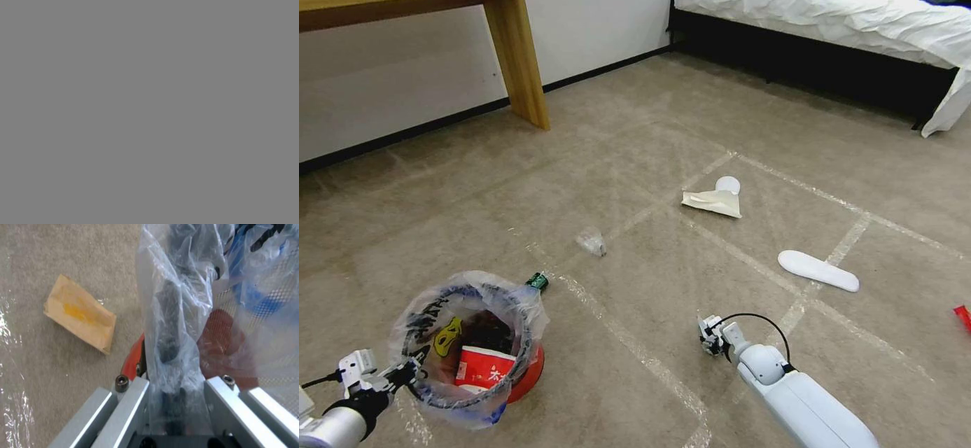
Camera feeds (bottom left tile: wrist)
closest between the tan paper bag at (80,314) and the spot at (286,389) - the spot at (286,389)
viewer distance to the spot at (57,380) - 0.339 m
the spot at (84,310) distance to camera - 0.340 m
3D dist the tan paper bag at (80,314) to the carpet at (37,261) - 0.192 m
